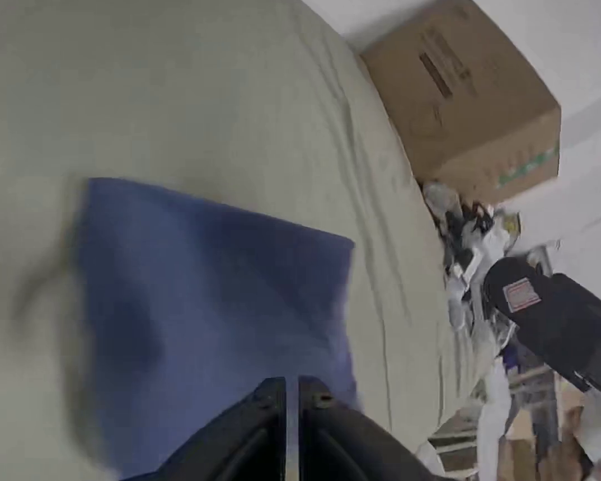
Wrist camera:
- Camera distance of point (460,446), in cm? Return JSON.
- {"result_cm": 94.3}
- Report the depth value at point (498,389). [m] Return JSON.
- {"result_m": 0.898}
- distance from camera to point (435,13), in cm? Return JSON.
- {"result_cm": 89.7}
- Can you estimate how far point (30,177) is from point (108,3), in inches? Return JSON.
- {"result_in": 9.3}
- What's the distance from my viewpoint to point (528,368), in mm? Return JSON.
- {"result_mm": 2171}
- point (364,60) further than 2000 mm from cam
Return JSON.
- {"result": false}
